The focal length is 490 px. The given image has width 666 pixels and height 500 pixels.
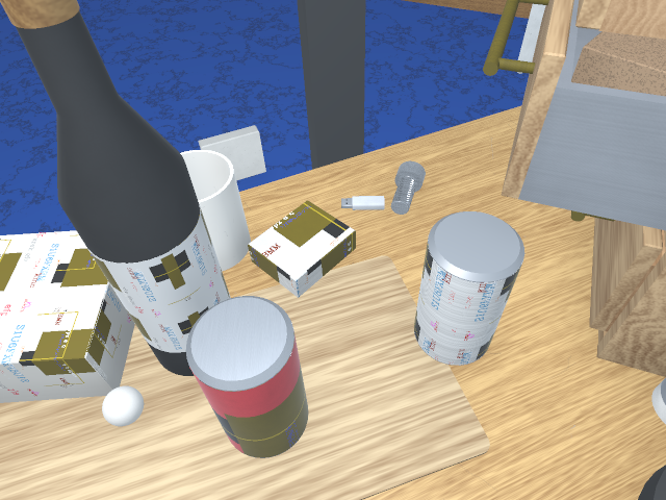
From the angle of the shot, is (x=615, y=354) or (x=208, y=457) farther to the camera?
(x=615, y=354)

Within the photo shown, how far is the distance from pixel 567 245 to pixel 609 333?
12.3 cm

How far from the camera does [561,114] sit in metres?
0.294

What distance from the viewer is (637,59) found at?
1.126ft

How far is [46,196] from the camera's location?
2.002 meters

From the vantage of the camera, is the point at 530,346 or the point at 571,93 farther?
the point at 530,346

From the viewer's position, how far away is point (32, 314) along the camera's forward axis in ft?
1.259

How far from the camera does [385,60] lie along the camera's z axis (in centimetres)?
261.9

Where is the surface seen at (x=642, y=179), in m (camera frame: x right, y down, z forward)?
(0.193, -0.044, 0.305)

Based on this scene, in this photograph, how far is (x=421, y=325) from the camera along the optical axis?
0.398 meters

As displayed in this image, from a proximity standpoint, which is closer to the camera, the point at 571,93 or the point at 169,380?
the point at 571,93

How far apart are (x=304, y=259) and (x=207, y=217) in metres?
0.096

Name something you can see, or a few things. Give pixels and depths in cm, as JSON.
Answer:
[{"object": "can", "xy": [251, 374], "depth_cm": 27.9}, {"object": "bottle", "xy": [123, 185], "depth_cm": 26.7}, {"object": "plug", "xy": [363, 202], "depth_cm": 53.4}]

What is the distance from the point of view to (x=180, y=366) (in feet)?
1.314

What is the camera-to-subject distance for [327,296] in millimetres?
462

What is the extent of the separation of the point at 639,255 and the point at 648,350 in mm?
90

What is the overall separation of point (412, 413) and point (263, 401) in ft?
0.469

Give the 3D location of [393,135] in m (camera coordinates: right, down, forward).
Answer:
(0.272, -0.508, 2.181)
